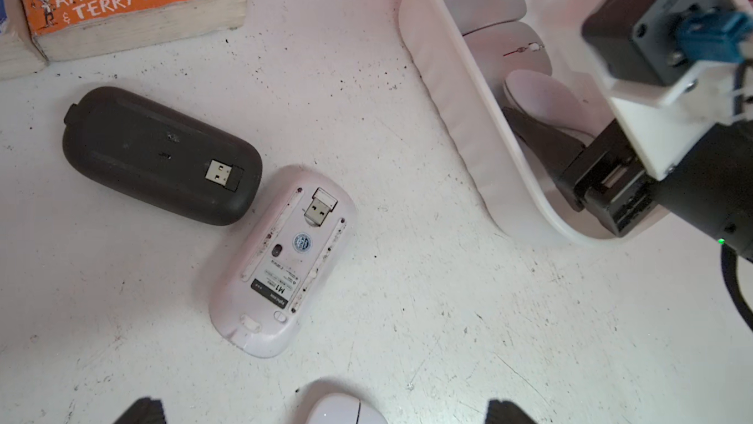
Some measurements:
To retreat from the upside-down black mouse located at (161, 156), should a gripper at the image's centre head right or left in the picture?
Answer:
right
If the upside-down white mouse located at (280, 258) were nudged slightly to the right from the camera's view, would the upside-down white mouse located at (280, 258) and the upside-down black mouse located at (161, 156) end up closer together or further apart?
Answer:
further apart
Using top-left origin pixel coordinates, which of the upside-down black mouse located at (161, 156) or the upside-down white mouse located at (280, 258) has the minimum vertical coordinate?
Answer:
the upside-down black mouse
